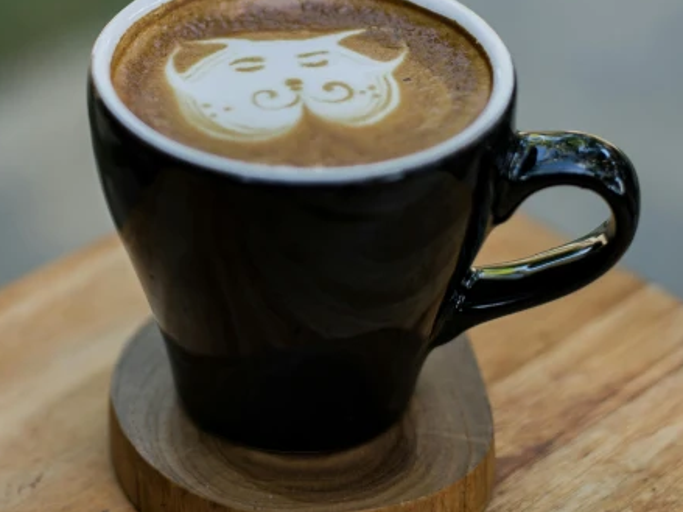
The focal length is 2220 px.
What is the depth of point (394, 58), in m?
0.491
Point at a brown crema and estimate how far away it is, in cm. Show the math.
Pixel: (302, 78)
Edges: (112, 63), (489, 81)
Size in the image = sqrt((489 - 112)^2 + (81 - 63)^2) = 377 px
Physical size: about 8.2 cm
Distance from the camera = focal length * physical size / size in the image = 2220 * 8.2 / 377 = 48.3 cm
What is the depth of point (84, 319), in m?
0.551
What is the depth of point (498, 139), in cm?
46.0
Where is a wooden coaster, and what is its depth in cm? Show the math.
Pixel: (307, 487)
Edges: (114, 466), (490, 478)
Size in the image = sqrt((490 - 114)^2 + (478 - 466)^2) = 376 px
Physical size: about 8.3 cm
Distance from the camera = focal length * physical size / size in the image = 2220 * 8.3 / 376 = 49.0 cm
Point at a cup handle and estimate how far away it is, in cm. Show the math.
Pixel: (562, 259)
Edges: (441, 344), (613, 147)
Size in the image = sqrt((613 - 441)^2 + (344 - 147)^2) = 262 px
Physical size: about 5.7 cm
Distance from the camera = focal length * physical size / size in the image = 2220 * 5.7 / 262 = 48.3 cm
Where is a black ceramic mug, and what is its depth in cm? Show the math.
Pixel: (336, 243)
Edges: (140, 271), (635, 206)
Size in the image = sqrt((635 - 140)^2 + (271 - 206)^2) = 499 px
Physical size: about 10.4 cm
Distance from the camera = focal length * physical size / size in the image = 2220 * 10.4 / 499 = 46.3 cm
